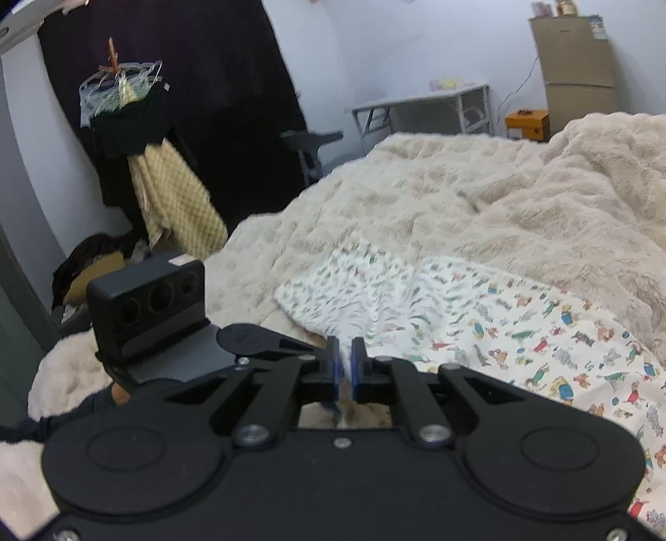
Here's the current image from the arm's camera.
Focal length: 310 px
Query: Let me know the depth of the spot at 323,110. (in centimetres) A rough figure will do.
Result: ~235 centimetres
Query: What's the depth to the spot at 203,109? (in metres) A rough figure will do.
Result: ~1.71 metres
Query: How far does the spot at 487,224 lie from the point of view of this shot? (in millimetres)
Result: ~522 millimetres
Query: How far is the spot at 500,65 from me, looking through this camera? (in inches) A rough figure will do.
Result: ~56 inches
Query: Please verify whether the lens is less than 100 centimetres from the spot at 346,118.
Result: no
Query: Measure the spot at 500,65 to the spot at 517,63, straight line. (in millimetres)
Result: ~121 millimetres
